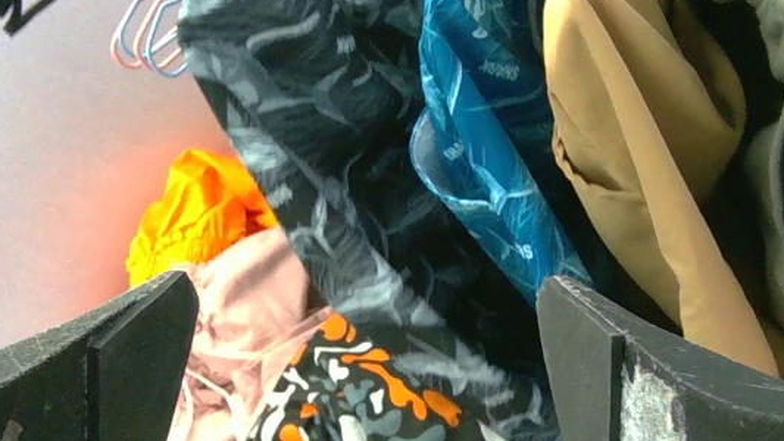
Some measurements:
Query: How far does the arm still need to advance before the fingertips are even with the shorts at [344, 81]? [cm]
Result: 24.8 cm from the fingertips.
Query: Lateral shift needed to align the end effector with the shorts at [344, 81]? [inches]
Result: It's 1.0 in to the left.
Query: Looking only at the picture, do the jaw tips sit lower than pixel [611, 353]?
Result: No.
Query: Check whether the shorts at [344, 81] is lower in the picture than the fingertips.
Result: No.
